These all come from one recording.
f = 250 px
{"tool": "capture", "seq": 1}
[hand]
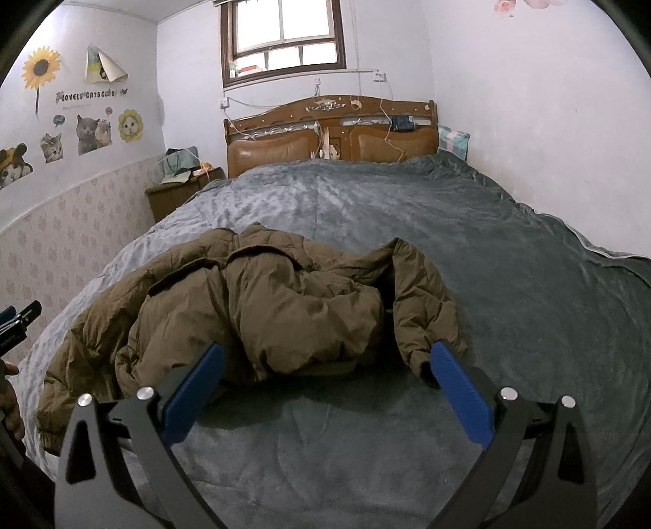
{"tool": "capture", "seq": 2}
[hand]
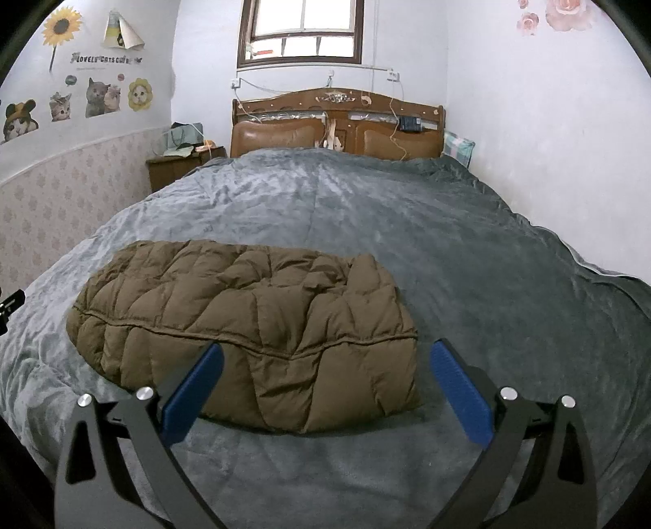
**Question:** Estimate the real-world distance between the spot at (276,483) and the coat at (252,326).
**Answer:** 16.4 cm.

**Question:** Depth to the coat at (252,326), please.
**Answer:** 25.0 cm.

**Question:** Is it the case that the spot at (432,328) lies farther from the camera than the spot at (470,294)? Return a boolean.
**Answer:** False

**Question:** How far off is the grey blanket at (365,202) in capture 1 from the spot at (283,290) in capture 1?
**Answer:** 85.0 cm.

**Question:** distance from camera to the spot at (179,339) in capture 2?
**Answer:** 22.6 cm.

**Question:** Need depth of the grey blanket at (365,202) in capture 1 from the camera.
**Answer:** 103.7 cm.

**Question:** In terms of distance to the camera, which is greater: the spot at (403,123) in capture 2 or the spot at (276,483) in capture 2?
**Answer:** The spot at (403,123) in capture 2.

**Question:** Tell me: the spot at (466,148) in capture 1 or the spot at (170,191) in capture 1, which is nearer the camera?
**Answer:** The spot at (466,148) in capture 1.

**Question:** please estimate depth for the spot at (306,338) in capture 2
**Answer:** 25.1 cm.

